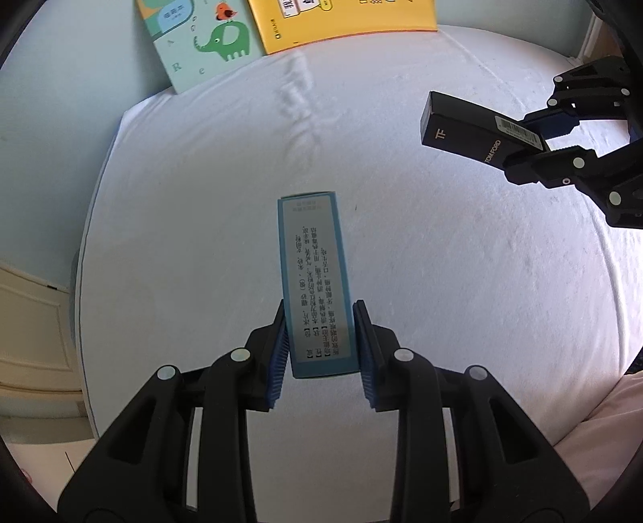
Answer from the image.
Q: So how far away from us is the long light-blue box located at (314, 262) in this picture in mm? Roughly is fine. Digits only.
A: 116
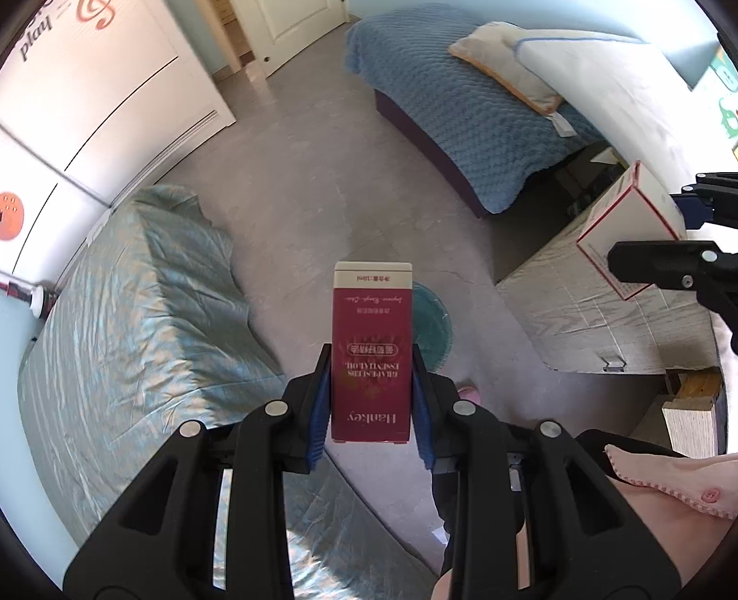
Q: So how far away from us is the green bed located at (135, 300) in this picture in mm? Roughly is fine. Digits only.
A: 469
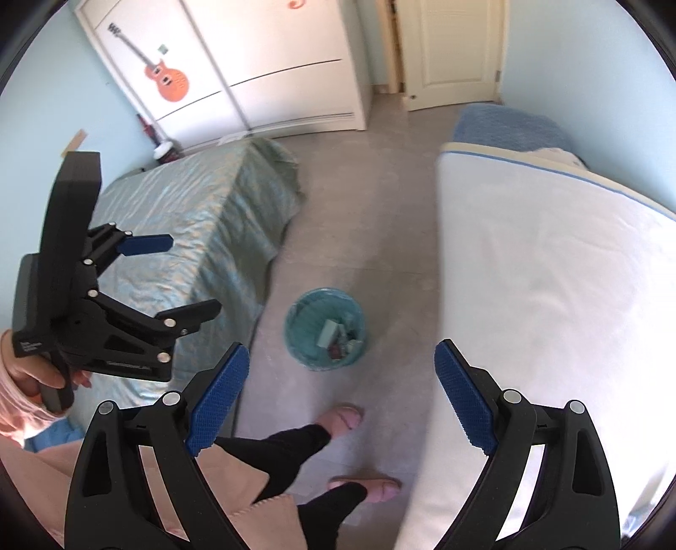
Q: So how far away from us is the white mattress located at (550, 275) in this picture in mm? Roughly is fine. Digits only.
A: 202
